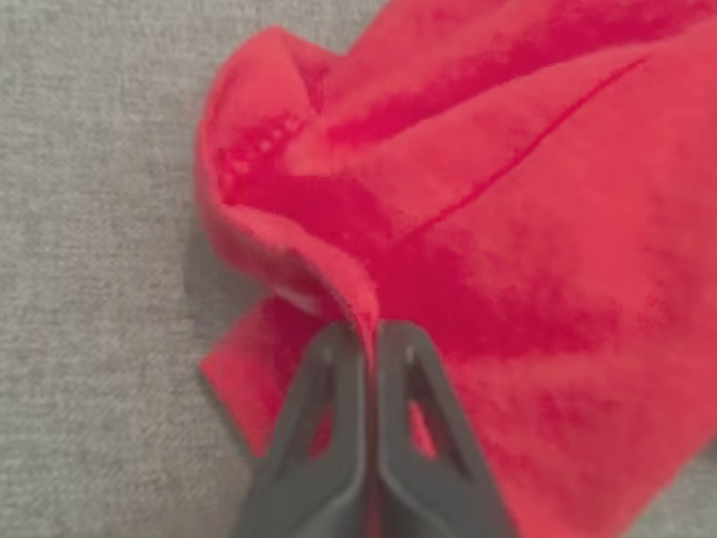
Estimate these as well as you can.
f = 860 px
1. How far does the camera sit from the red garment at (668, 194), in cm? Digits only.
11
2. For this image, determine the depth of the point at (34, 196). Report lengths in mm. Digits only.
130
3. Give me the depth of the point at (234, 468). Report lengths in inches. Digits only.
5
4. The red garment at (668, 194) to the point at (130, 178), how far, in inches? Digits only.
3
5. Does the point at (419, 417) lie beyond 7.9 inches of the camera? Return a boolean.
False
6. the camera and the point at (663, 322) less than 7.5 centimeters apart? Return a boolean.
False
